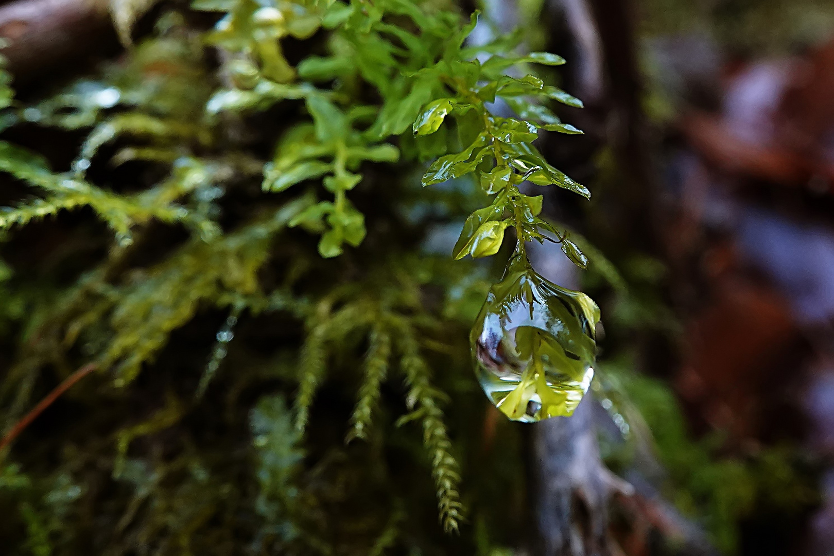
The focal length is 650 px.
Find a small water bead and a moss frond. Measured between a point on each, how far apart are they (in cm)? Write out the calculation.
Small water bead: at (534, 345), depth ≈ 2.3 cm
Moss frond: at (431, 425), depth ≈ 2.9 cm
Offset across the image ≈ 0.5 cm
Depth offset = 2.9 − 2.3 = 0.6 cm
Total distance = √(offset across the image² + depth offset²) = √(0.5² + 0.6²) = 0.8 cm
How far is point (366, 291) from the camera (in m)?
0.037
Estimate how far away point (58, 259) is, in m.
0.041
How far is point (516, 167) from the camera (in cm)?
2.4
